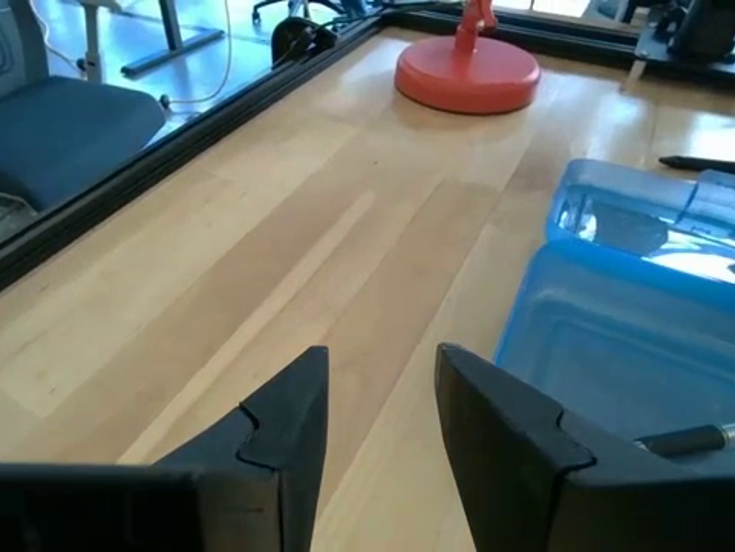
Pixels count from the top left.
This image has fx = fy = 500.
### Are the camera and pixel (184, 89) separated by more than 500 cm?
nope

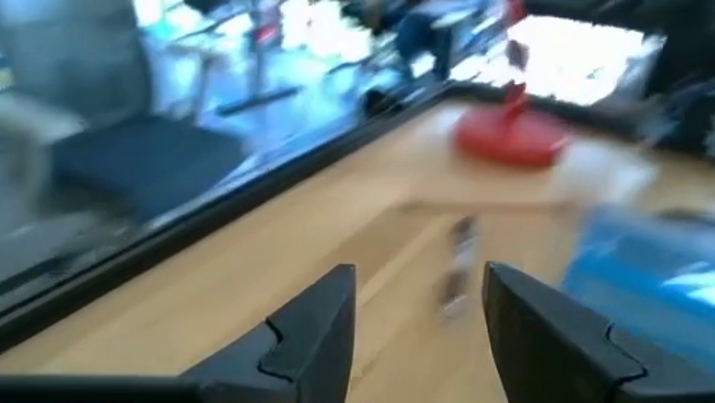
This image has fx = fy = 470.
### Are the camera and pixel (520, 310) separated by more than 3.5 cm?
yep

